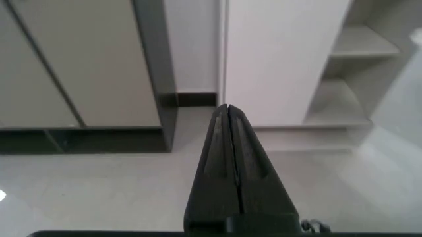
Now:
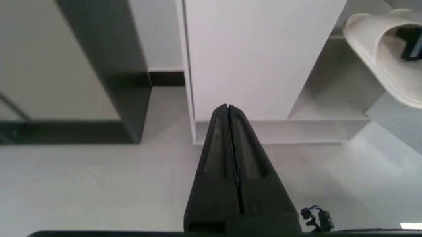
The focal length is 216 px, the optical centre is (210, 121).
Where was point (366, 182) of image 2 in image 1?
[379, 183]
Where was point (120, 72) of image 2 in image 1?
[162, 87]
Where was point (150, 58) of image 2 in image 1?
[180, 81]
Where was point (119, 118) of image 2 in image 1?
[159, 124]
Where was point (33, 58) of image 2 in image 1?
[106, 71]
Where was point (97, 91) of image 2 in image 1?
[147, 98]
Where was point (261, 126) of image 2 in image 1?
[278, 132]
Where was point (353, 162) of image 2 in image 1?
[364, 166]
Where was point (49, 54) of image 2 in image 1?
[119, 67]
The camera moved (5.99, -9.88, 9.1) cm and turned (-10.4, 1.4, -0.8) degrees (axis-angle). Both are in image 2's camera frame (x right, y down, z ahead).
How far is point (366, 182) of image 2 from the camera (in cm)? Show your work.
Same point in image 1: (379, 183)
Lens distortion: small
Without the rotation = (379, 183) rotated by (10.4, -1.4, 0.8) degrees = (364, 144)
Shift in y = 144 - 182 = -38 px
Pixels from centre = 144 - 121 = 23 px
Depth = (focal length * move down - pixels from centre * move ahead) / shift = (216 * (-9.88) - 23 * 9.1) / (-38) = (-2134.08 - 209.3) / (-38) = -2343.38 / (-38) = 61.7 cm
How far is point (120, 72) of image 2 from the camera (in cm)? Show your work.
Same point in image 1: (162, 87)
Lens distortion: small
Without the rotation = (162, 87) rotated by (10.4, -1.4, 0.8) degrees = (155, 44)
Shift in x = 155 - 120 = 35 px
Pixels from centre = 155 - 210 = -55 px
Depth = (focal length * move right - pixels from centre * move ahead) / shift = (216 * 5.99 - (-55) * 9.1) / 35 = (1293.84 - (-500.5)) / 35 = 1794.34 / 35 = 51.3 cm
